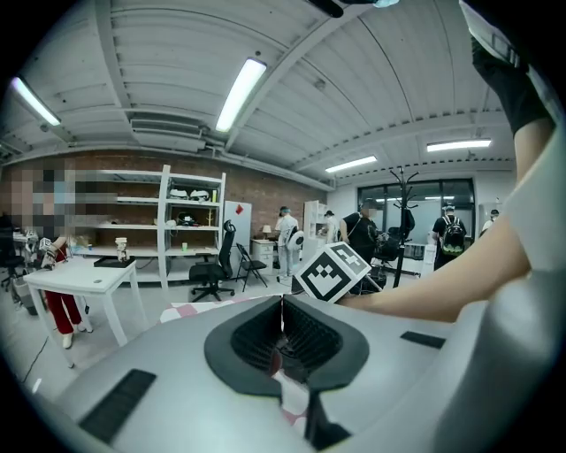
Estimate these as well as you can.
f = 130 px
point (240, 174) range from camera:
2946 millimetres
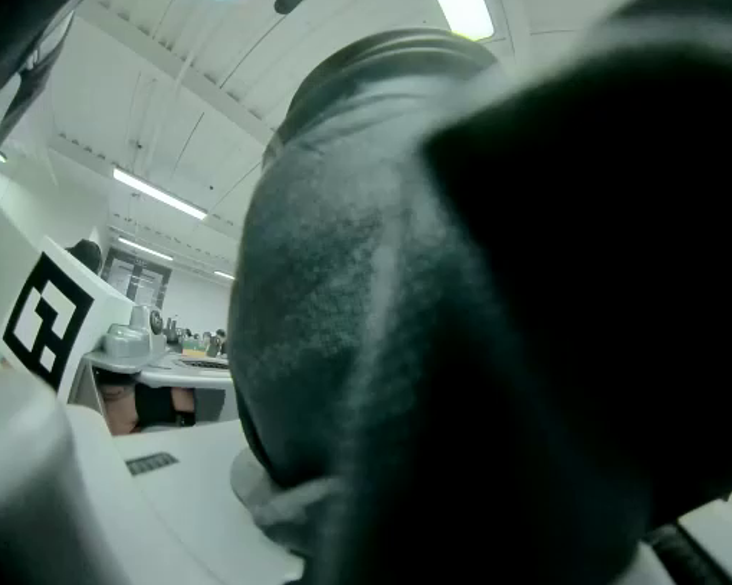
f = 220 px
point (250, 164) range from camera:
1913 millimetres
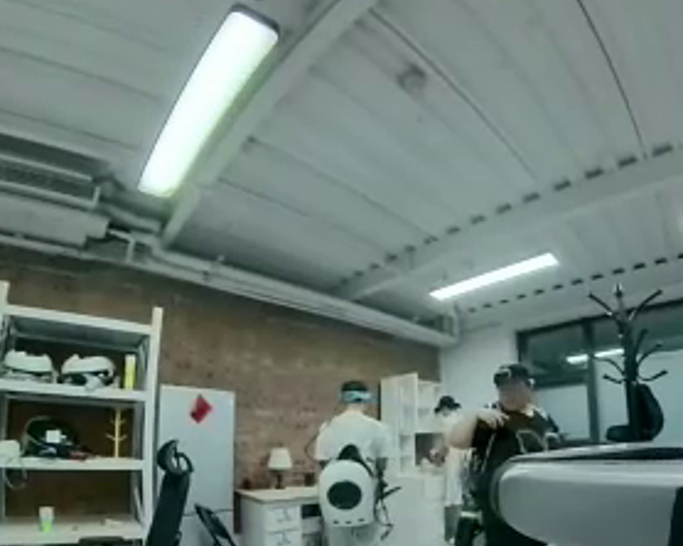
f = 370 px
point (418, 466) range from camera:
3623 millimetres
